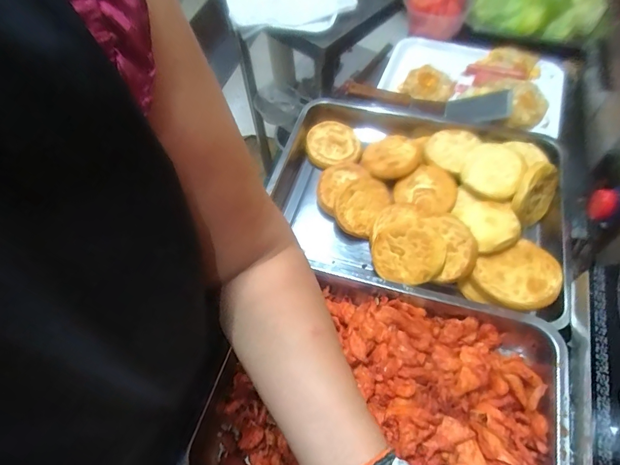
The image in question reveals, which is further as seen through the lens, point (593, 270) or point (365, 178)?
point (365, 178)

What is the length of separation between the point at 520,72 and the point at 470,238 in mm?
612

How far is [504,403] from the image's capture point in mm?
469

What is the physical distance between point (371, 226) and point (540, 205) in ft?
0.884

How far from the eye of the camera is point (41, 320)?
183 millimetres

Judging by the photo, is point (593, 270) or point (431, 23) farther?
point (431, 23)

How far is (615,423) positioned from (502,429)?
0.347 ft

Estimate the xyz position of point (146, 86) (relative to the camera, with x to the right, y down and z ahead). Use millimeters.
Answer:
(-85, -76, 207)

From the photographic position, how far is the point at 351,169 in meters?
0.685

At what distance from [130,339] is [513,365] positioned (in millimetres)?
430

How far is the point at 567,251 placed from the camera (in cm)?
61.3

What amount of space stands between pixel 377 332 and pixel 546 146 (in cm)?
48.1

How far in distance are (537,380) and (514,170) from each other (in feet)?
1.087

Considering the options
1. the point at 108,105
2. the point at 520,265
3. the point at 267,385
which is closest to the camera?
the point at 108,105

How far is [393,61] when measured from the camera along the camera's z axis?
1.003 metres

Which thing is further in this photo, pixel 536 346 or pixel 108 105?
pixel 536 346

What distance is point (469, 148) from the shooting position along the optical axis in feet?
2.287

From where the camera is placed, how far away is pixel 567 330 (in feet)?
1.651

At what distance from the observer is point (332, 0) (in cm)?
108.2

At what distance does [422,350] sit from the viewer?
494 millimetres

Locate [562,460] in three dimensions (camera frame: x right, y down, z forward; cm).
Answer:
(26.5, 23.9, 42.0)

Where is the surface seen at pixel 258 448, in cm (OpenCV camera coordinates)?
(-6.0, 25.0, 46.3)

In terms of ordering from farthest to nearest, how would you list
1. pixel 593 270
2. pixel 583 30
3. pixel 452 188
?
pixel 583 30
pixel 452 188
pixel 593 270
